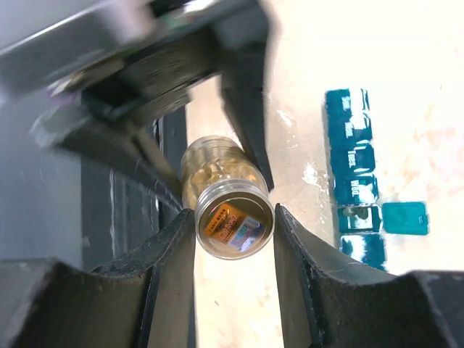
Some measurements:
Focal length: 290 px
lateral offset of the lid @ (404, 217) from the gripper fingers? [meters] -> Right 0.146m
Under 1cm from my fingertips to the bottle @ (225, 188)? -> No
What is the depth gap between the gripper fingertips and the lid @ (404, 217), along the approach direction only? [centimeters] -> 4.9cm
